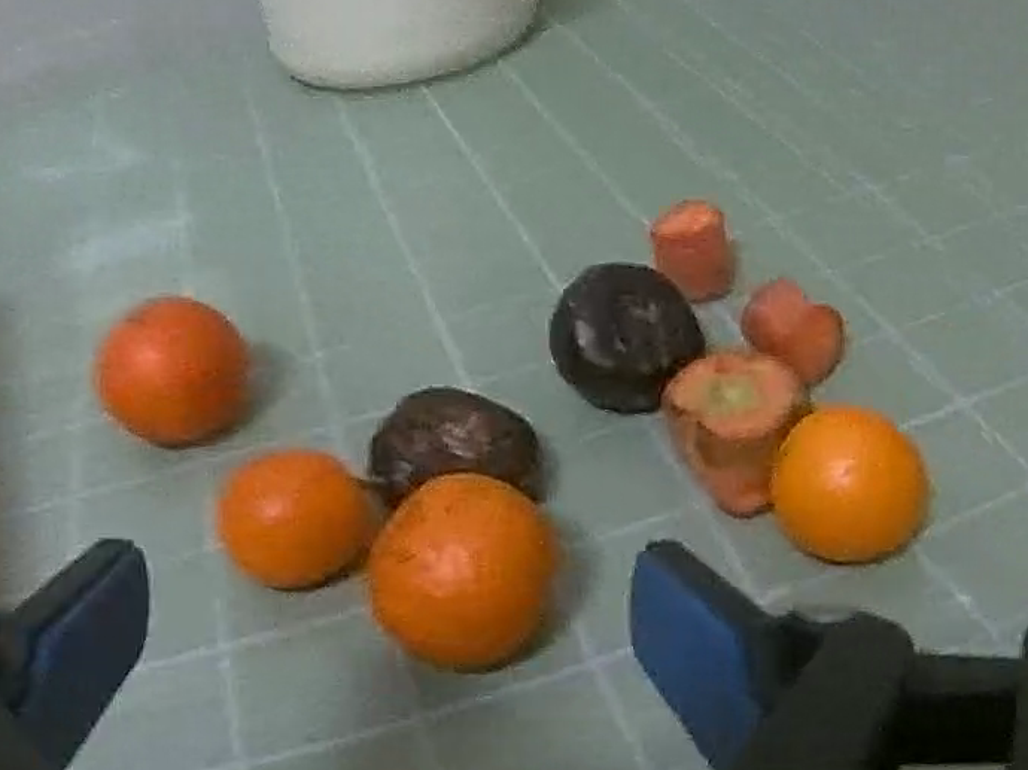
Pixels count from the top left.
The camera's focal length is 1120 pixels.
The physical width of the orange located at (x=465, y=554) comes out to 3 centimetres.
